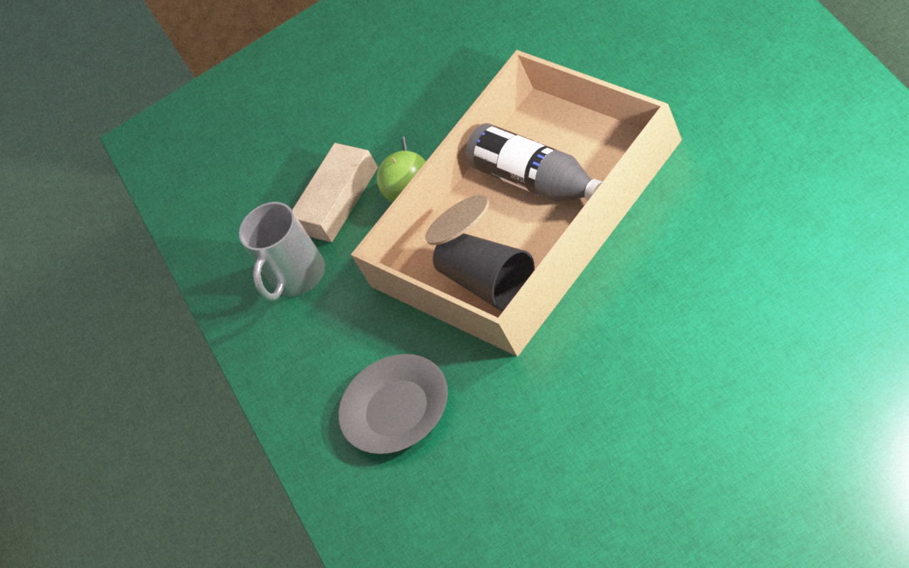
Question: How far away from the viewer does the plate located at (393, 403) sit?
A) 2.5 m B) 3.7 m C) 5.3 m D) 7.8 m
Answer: A

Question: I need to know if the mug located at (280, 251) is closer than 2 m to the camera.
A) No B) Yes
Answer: A

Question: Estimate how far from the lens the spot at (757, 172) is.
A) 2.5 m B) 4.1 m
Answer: A

